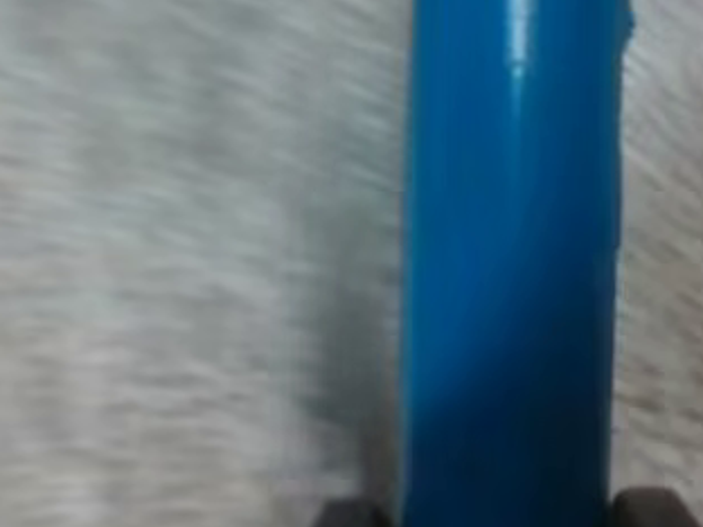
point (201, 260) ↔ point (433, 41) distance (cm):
6.9
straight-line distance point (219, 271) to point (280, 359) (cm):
1.2
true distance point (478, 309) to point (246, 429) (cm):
6.9
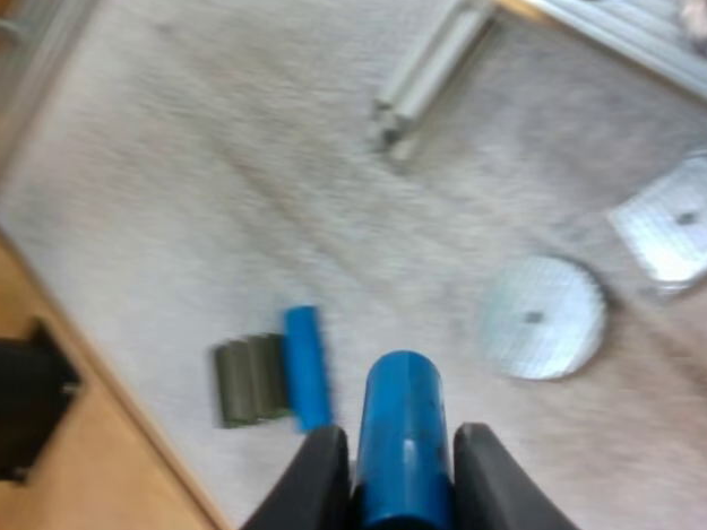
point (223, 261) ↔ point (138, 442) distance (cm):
12.3
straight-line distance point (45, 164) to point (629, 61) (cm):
43.9
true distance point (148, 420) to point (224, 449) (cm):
6.5
